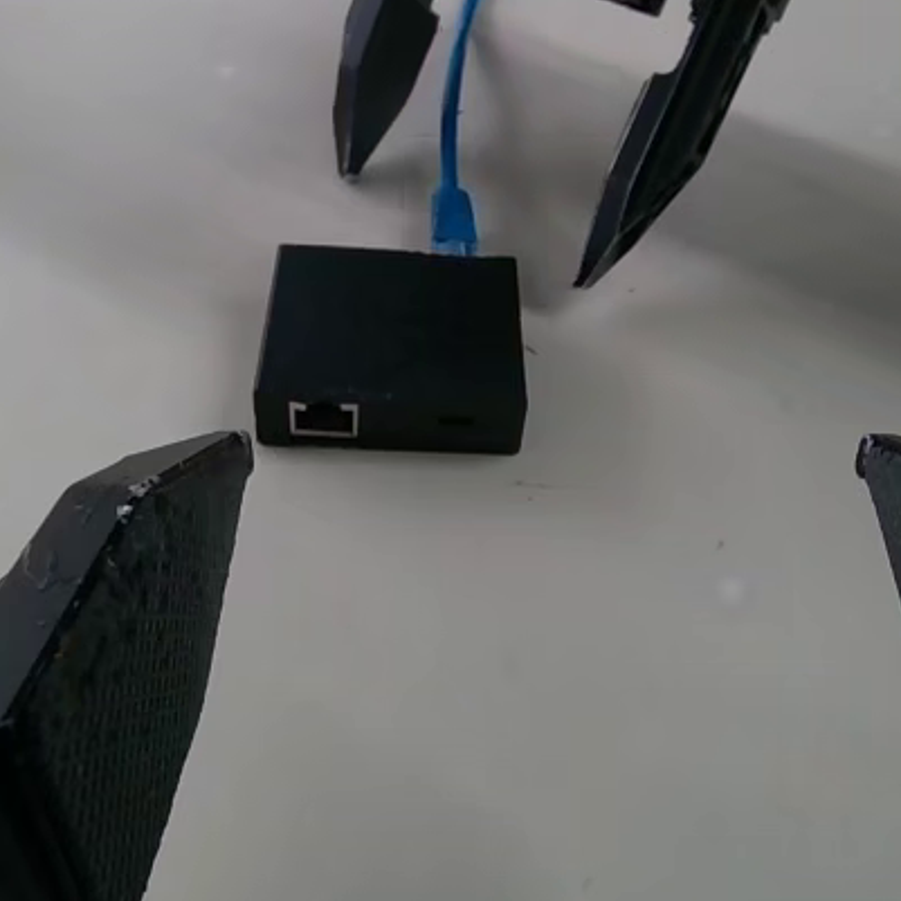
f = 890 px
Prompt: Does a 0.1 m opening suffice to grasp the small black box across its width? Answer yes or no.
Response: Yes.

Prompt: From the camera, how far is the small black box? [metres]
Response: 0.183

